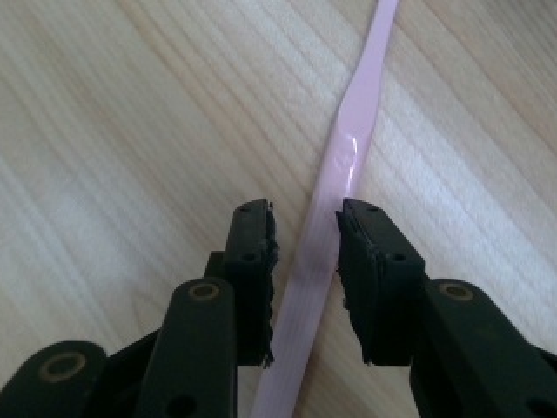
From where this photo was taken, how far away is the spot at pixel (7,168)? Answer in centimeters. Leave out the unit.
13.3

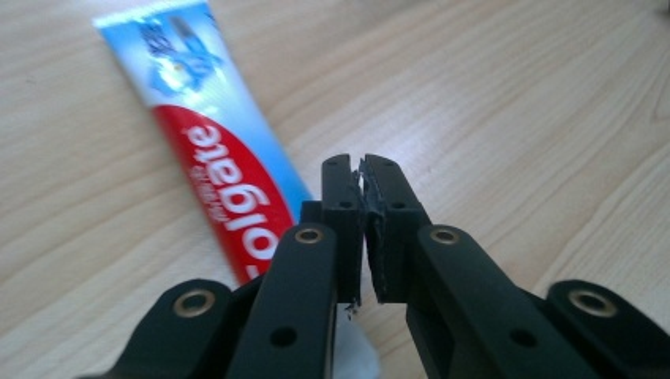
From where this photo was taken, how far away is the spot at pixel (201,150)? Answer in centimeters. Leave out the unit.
12.5

